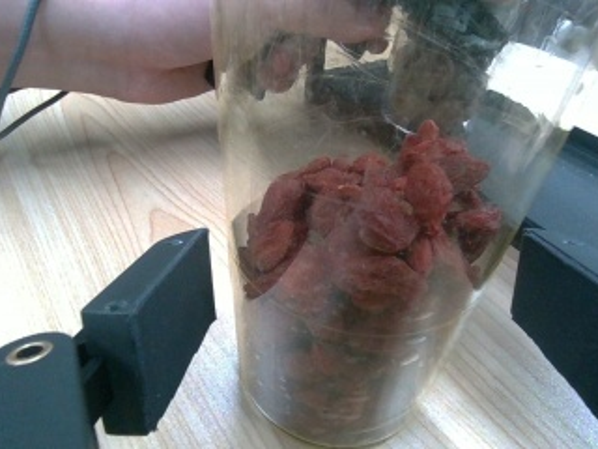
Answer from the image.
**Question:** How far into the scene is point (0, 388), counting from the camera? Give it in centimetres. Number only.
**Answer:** 5.4

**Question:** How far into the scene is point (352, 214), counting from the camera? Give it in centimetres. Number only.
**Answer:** 8.3

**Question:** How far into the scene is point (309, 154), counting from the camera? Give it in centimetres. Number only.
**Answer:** 8.2

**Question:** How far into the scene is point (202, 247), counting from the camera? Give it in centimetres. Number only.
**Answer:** 9.2

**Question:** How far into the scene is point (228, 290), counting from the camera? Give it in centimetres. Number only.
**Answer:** 18.2

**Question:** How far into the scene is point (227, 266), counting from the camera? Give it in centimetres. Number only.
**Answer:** 19.4

